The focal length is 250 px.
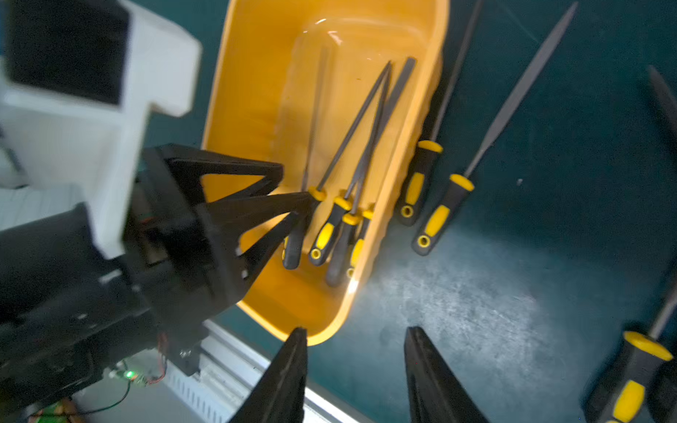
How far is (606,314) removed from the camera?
148 mm

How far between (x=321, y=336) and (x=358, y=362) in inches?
3.08

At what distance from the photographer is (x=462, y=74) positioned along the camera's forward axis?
18.0 cm

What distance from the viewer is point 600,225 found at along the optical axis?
14.7 centimetres

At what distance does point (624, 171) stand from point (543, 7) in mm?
111

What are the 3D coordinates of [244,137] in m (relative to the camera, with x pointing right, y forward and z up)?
(-0.087, 0.231, 0.064)

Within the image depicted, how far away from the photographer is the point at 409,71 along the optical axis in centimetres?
19.4

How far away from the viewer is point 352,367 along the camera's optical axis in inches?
8.86

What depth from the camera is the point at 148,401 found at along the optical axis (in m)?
0.380

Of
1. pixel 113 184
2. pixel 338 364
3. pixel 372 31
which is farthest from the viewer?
pixel 338 364

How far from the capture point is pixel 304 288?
0.223m

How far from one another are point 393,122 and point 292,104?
106 mm

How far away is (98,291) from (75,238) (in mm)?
24

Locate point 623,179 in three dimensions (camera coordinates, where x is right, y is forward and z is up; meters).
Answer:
(0.171, 0.143, 0.018)

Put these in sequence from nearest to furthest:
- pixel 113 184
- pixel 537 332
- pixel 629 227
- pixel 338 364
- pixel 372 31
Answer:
1. pixel 113 184
2. pixel 629 227
3. pixel 537 332
4. pixel 372 31
5. pixel 338 364

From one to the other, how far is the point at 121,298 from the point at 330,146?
173mm

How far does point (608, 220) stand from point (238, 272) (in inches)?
8.79

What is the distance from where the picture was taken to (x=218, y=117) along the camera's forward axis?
0.207 meters

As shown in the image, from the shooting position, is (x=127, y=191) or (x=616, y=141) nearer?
(x=127, y=191)

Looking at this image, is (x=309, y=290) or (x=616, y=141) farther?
(x=309, y=290)

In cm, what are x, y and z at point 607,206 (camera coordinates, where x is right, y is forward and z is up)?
(16.4, 14.6, 0.3)

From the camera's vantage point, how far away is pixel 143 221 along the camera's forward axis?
0.116 metres

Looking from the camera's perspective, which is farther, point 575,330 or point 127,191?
point 575,330
